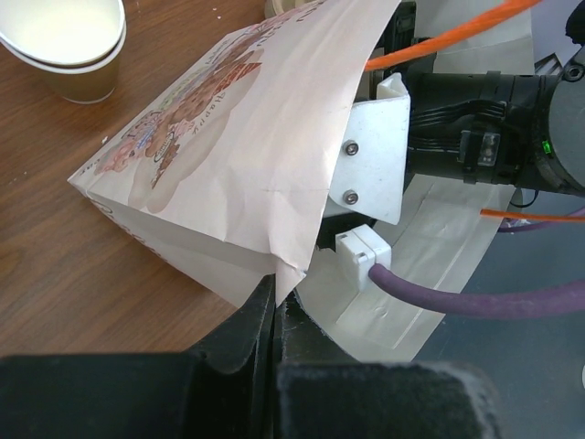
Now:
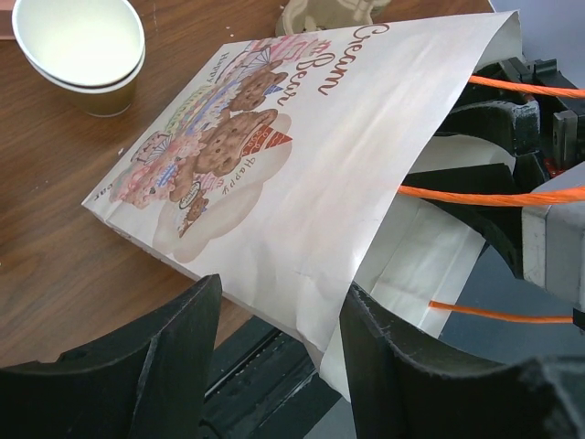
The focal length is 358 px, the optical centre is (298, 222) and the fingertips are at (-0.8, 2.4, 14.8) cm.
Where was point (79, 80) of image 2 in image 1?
[55, 58]
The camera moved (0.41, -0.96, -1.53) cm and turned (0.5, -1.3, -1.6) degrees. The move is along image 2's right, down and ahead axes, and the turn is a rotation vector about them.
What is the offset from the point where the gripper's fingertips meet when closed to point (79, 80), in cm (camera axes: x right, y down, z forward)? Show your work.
In image 1: (55, 58)
Lens distortion: small
With the camera's turn undone = (55, 58) rotated by (-0.5, 1.3, 1.6) degrees = (72, 58)
Shift in y = 58 - 80 = -22 px
Pixels from centre = 58 - 222 = -164 px
Depth = (focal length * move down - pixels from centre * move ahead) / shift = (358 * (-0.96) - (-164) * (-1.53)) / (-22) = (-343.68 - 250.92) / (-22) = -594.6 / (-22) = 27.0 cm
Right of the camera ≈ -16.8 cm
Down from the camera ≈ -10.9 cm
From the fingertips = (right, down, depth) - fingertips = (-16.8, -10.9, 27.0) - (-0.8, 2.4, 14.8) = (-16.0, -13.3, 12.2) cm
Between the fingers? no
